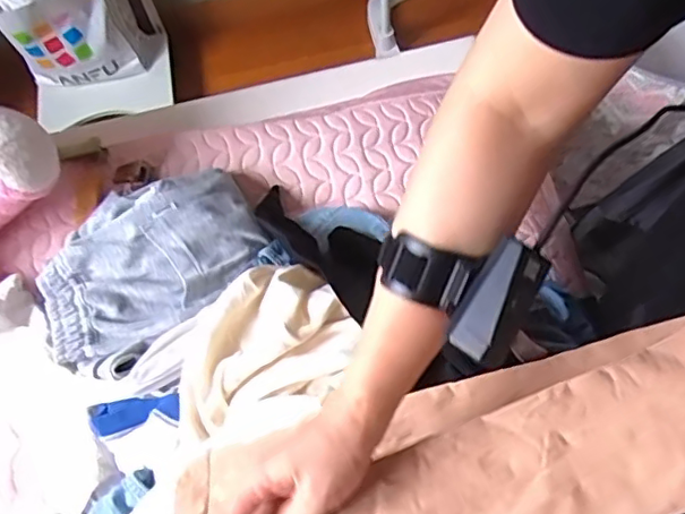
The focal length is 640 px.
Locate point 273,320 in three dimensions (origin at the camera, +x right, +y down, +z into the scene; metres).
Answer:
(-0.068, 0.063, 0.631)

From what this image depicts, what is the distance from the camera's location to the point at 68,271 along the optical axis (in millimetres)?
721

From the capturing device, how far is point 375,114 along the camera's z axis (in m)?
0.856

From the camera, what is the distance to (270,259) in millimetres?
748

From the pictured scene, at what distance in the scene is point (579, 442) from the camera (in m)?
0.396

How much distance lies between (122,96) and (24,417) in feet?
3.084

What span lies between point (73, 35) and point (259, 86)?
1.928ft

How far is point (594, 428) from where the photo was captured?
396 millimetres

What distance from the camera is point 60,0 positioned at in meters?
1.199

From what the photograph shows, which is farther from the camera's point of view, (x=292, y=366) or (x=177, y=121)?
(x=177, y=121)

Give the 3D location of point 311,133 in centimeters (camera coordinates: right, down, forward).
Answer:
(-4.0, -16.5, 85.0)

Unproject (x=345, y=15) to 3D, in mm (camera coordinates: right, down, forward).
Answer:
(9, -597, 1576)

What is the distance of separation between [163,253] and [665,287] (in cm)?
51.4

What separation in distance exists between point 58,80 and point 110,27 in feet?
0.539

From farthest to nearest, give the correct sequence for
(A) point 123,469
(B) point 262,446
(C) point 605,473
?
(A) point 123,469 > (B) point 262,446 > (C) point 605,473

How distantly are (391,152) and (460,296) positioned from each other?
1.636 feet

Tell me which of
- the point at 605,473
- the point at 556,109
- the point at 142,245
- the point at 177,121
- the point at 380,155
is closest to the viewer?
the point at 556,109

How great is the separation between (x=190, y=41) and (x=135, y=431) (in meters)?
1.082

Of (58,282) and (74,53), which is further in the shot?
(74,53)

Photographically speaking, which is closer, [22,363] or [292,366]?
[292,366]

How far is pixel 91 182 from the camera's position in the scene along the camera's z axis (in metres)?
0.833

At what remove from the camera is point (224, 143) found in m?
0.839

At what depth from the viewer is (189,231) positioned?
73.2cm
